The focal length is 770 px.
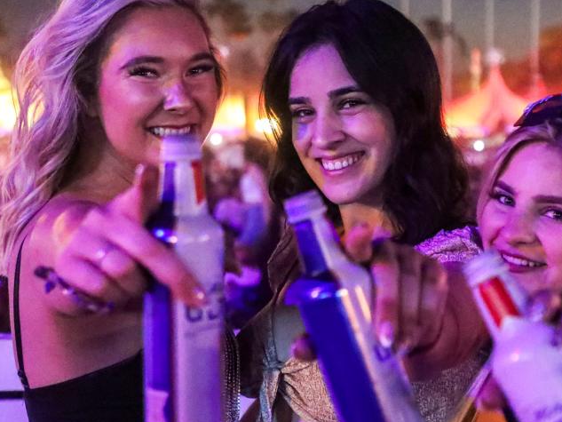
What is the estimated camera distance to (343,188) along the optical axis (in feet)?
5.08

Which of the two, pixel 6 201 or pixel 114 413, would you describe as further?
pixel 6 201

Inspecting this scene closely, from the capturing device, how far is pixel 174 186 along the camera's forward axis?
88 centimetres

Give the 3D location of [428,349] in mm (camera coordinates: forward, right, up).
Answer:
(996, 194, -183)

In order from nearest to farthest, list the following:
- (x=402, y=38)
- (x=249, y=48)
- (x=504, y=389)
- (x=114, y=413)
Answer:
(x=504, y=389)
(x=114, y=413)
(x=402, y=38)
(x=249, y=48)

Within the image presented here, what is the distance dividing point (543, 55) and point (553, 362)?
17372 mm

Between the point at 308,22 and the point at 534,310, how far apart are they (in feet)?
3.28

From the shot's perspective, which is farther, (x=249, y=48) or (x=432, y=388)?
(x=249, y=48)

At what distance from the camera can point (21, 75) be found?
5.30 feet

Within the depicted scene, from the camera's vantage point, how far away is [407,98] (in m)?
1.60

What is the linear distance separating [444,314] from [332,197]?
0.57 metres

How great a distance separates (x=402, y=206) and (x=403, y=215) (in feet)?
0.06

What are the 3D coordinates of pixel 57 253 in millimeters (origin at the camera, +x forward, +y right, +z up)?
(1027, -293, -56)

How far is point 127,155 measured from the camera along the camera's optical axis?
1444 millimetres

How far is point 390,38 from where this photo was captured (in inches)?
61.8

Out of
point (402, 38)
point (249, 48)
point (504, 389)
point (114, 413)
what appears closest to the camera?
point (504, 389)

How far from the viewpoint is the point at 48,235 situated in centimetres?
118

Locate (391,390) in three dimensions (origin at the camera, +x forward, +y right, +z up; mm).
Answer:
(810, 118, -192)

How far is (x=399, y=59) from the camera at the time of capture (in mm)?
1579

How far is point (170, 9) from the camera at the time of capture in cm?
149

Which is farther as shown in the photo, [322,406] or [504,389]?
[322,406]

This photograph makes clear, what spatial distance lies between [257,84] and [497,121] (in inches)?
184

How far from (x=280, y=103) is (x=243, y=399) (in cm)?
109
